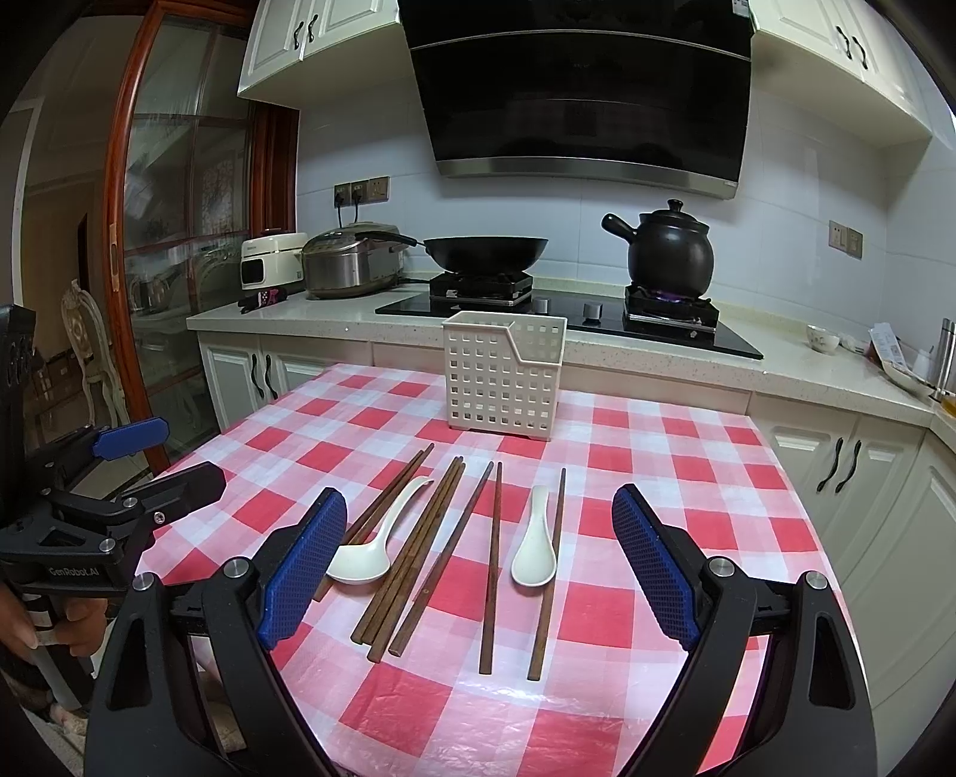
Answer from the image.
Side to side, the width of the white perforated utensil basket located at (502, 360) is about 14.3 centimeters.
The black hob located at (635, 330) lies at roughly 64.1 centimeters from the camera.
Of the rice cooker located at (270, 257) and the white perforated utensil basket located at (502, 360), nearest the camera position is the white perforated utensil basket.
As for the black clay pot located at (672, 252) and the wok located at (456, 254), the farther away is the wok.
